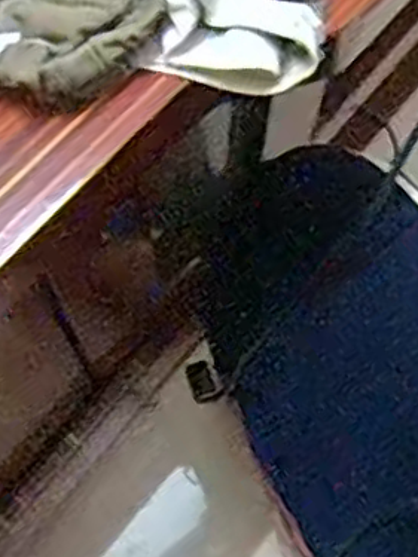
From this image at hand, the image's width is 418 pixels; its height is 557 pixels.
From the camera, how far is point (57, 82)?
0.915ft

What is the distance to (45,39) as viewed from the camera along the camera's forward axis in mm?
288

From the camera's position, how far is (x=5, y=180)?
0.29m

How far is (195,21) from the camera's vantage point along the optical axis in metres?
0.29

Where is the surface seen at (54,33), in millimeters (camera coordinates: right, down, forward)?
(-52, -82, 286)

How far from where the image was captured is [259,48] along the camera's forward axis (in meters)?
0.29

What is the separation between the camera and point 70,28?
0.29 meters

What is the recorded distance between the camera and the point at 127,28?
281 mm

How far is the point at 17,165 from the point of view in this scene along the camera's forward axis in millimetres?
294

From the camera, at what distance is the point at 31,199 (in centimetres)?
29.3
